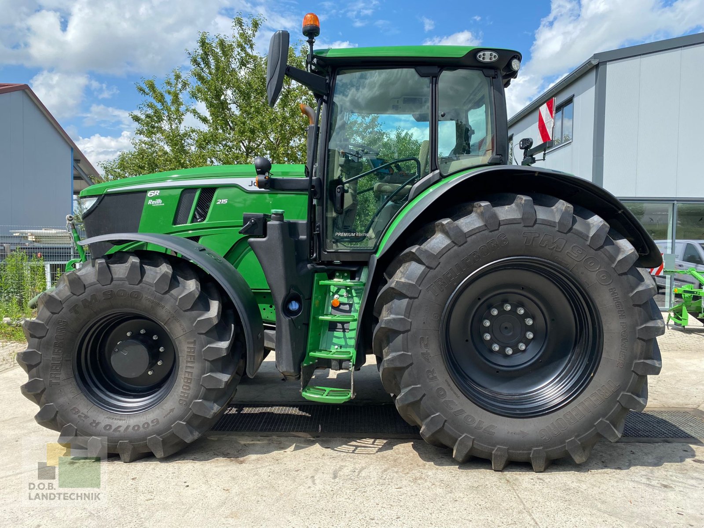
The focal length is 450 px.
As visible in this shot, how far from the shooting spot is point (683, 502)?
2295 millimetres

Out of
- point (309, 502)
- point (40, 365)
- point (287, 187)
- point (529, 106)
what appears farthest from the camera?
point (529, 106)

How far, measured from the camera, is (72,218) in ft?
13.9

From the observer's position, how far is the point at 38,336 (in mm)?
2756

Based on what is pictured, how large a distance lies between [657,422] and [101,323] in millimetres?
3964

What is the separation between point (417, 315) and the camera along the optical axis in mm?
2582

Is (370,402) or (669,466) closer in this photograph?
(669,466)

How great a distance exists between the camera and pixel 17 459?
2775mm

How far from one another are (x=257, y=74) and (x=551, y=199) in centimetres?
951

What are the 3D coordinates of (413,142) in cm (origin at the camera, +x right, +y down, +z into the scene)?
(43, -85, 316)

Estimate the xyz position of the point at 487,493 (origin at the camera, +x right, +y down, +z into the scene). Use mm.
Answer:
(709, 1197, 2363)

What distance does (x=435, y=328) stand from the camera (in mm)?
2598

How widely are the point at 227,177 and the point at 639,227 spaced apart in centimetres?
289

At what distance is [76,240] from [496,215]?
3.69 m

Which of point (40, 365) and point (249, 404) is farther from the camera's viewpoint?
point (249, 404)

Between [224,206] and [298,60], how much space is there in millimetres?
8080

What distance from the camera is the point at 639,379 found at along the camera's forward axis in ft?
8.53

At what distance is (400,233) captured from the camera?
2.69 meters

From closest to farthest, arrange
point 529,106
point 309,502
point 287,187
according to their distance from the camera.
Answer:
point 309,502 < point 287,187 < point 529,106

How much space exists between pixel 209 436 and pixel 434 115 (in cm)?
269

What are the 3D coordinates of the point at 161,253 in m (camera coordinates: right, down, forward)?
(-1.23, -0.07, 2.93)

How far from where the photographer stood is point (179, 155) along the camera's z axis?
10.8 meters

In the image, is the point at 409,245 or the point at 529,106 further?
the point at 529,106
